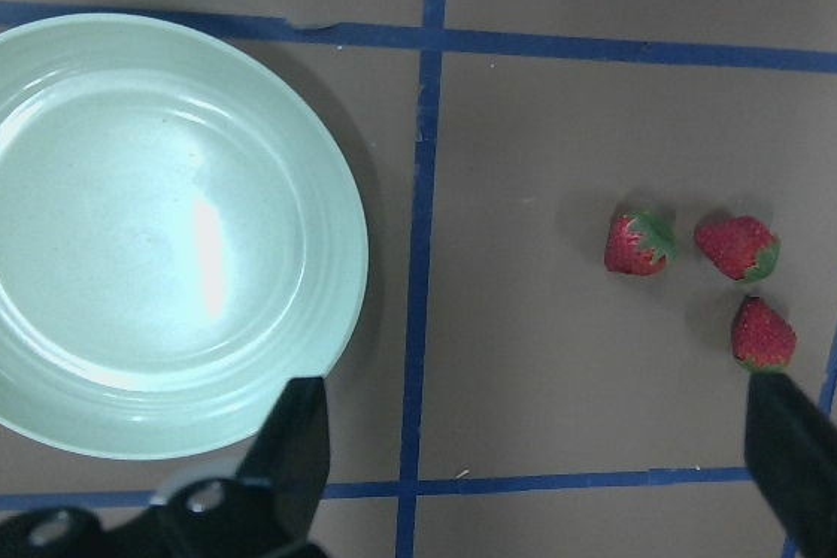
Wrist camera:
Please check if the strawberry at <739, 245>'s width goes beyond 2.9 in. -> no
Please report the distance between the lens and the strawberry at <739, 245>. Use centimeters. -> 33.3 cm
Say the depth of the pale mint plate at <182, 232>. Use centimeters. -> 31.3 cm
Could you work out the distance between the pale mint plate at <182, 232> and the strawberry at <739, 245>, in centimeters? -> 25.8 cm
